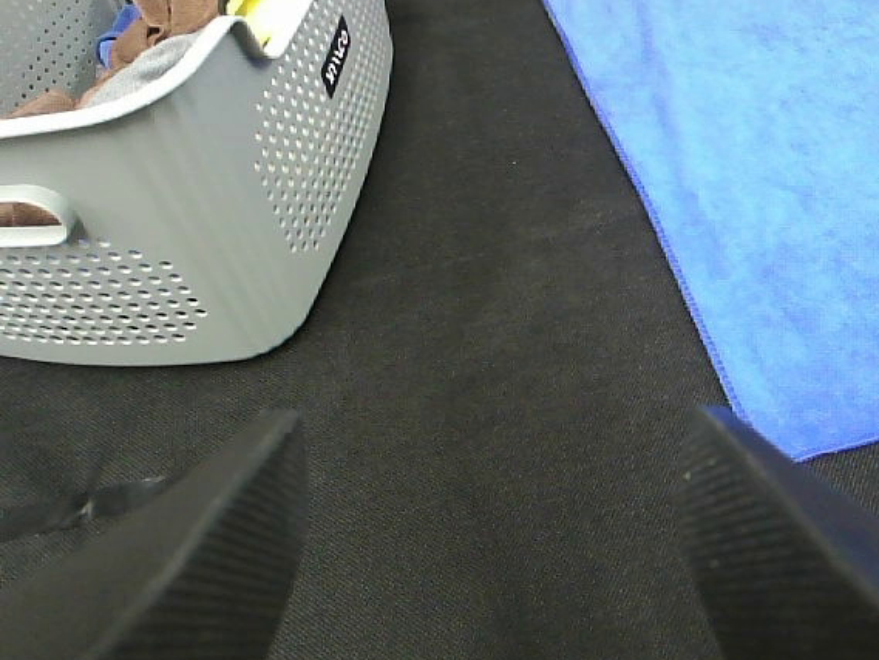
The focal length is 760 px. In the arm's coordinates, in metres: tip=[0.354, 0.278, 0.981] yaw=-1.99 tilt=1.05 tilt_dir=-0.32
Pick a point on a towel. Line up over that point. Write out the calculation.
Towel: pixel (804, 158)
Spot straight below the gripper: below the picture
Gap right in the picture ≈ 0.169 m
Gap up in the picture ≈ 0.316 m
Picture right, in the arm's axes = (cos(yaw), sin(yaw)) = (cos(-1.99), sin(-1.99)) = (-0.407, -0.913)
Picture up, in the arm's axes = (-sin(yaw), cos(yaw)) = (0.913, -0.407)
Move = gap right × picture right + gap up × picture up = 0.169 × (-0.407, -0.913) + 0.316 × (0.913, -0.407) = (0.220, -0.283) m
Goal = tip + move = (0.354, 0.278) + (0.220, -0.283) = (0.574, -0.005) m
Length of the move = √(0.220² + (-0.283)²) = 0.358 m
Already lined up (within 0.02 m)? 0.358 ≥ 0.02, so no
